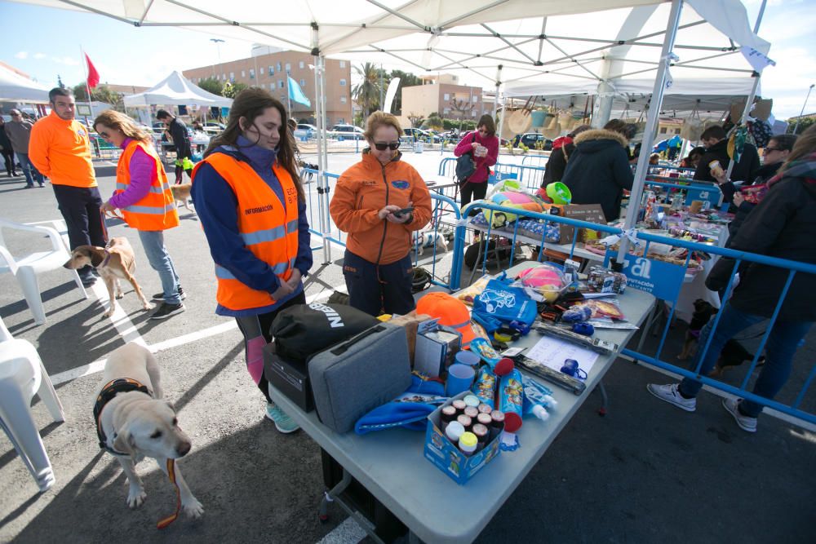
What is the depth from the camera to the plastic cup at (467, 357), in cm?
167.9
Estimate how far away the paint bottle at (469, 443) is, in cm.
117.1
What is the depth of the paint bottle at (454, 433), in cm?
120.7
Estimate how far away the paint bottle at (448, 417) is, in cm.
130.5
